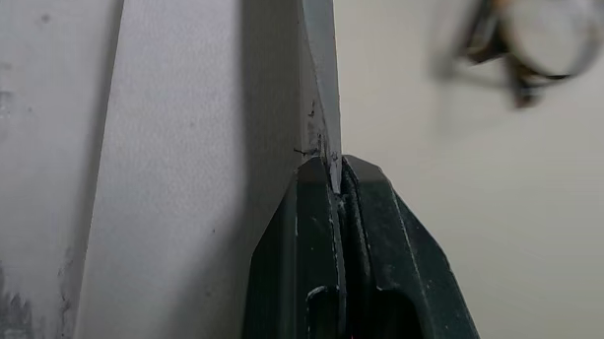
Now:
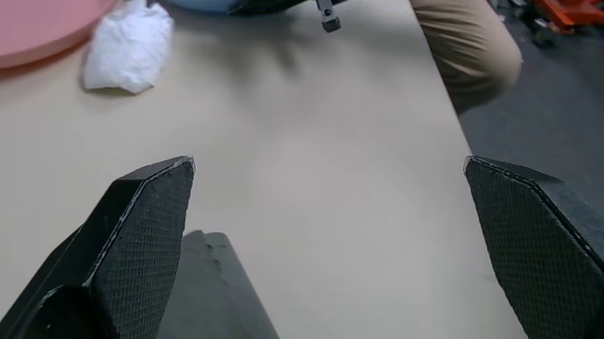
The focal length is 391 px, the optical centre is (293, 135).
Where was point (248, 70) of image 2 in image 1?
out of view
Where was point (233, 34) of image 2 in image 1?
out of view
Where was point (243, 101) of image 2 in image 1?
out of view
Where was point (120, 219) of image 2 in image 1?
on the gripper
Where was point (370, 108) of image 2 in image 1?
out of view
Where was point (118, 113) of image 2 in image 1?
out of view
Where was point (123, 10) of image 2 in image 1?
out of view
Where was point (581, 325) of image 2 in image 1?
on the gripper
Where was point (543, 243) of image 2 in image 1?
on the gripper
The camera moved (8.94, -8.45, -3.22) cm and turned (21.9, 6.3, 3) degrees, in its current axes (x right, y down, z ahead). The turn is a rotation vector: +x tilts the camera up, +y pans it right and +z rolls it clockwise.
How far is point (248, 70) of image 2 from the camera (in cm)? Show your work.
In image 1: out of view, so can't triangulate
Estimated depth ≈ 30.9 cm
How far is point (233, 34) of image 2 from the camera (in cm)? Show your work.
In image 1: out of view, so can't triangulate
Estimated depth ≈ 33.5 cm
